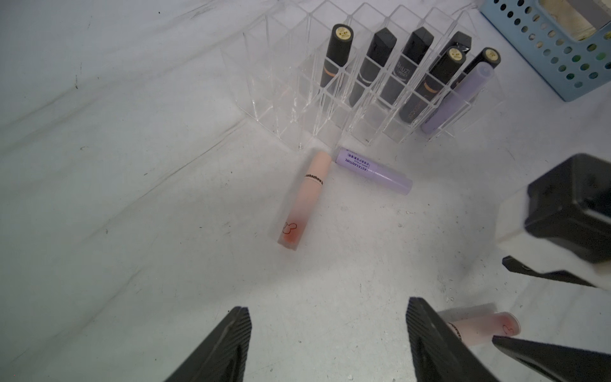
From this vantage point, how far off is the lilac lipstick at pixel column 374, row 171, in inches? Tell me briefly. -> Roughly 8.3 inches.
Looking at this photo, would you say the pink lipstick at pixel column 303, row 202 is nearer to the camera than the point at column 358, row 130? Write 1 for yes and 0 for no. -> 1
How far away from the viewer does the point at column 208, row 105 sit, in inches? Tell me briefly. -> Somewhere near 8.6 inches.
